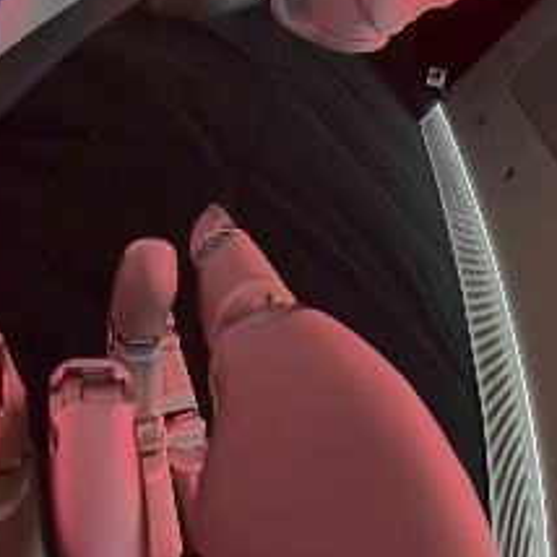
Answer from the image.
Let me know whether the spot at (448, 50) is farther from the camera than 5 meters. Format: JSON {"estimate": false}
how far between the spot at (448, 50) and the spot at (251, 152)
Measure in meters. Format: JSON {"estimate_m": 2.42}
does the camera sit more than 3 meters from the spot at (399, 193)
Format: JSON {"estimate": false}
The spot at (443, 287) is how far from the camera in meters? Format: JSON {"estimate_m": 1.68}
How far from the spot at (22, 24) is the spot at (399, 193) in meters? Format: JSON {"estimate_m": 1.77}
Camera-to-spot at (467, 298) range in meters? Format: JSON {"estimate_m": 1.71}
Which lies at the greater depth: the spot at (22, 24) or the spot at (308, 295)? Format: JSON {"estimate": "spot at (308, 295)"}
